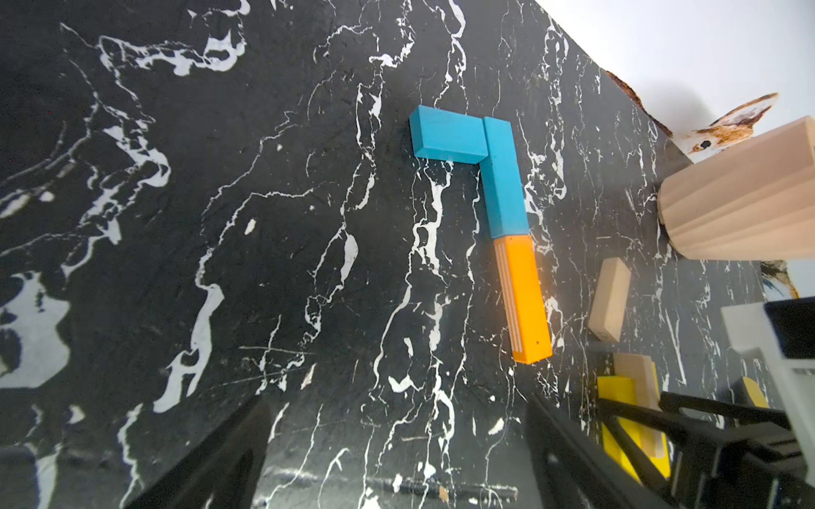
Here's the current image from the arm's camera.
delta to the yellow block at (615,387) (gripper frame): right 19 cm, down 12 cm, forward 10 cm
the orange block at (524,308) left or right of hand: right
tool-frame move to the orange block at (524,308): right 9 cm, down 4 cm, forward 11 cm
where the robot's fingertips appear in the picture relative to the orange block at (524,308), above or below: below
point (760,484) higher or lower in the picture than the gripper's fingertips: lower
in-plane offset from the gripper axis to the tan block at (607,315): right 19 cm, down 8 cm
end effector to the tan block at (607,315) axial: 14 cm
